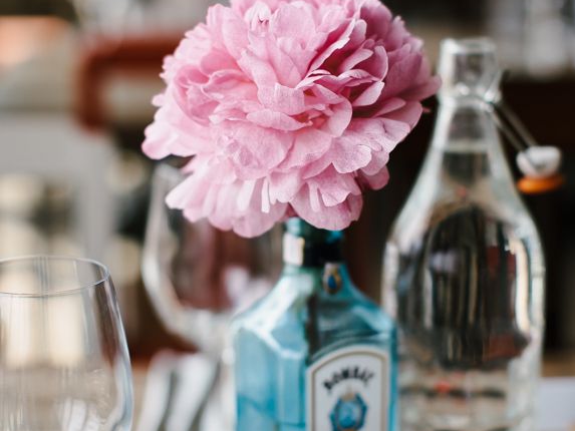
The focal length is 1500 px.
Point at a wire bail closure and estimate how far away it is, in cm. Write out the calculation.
Position in the image: (527, 149)
Opposite edges: (500, 73), (551, 189)
Span in pixels = √((551 − 500)² + (189 − 73)²) = 127 px
Actual span ≈ 7.4 cm
Depth = focal length × actual span / span in pixels = 1500 × 7.4 / 127 = 87.4 cm
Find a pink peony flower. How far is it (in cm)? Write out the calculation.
Position in the image: (287, 106)
Opposite edges: (169, 196), (411, 36)
Span in pixels = √((411 − 169)² + (196 − 36)²) = 290 px
Actual span ≈ 15.1 cm
Depth = focal length × actual span / span in pixels = 1500 × 15.1 / 290 = 78.1 cm
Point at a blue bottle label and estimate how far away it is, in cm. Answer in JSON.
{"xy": [348, 418], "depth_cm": 84.1}
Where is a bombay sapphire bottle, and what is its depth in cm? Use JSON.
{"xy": [315, 375], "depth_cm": 82.9}
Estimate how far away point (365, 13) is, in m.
0.799
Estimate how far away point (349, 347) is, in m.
0.835
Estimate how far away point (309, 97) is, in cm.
77.2
